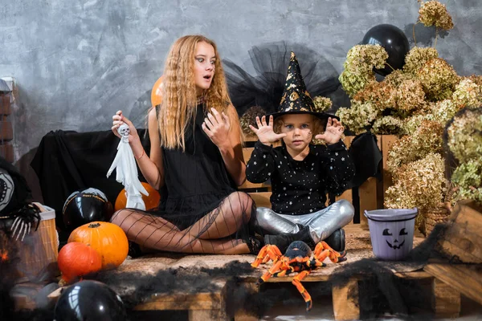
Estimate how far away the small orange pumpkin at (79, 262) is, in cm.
256.8
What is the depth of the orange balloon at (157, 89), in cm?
354.7
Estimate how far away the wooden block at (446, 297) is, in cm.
236.5
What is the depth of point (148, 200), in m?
3.533
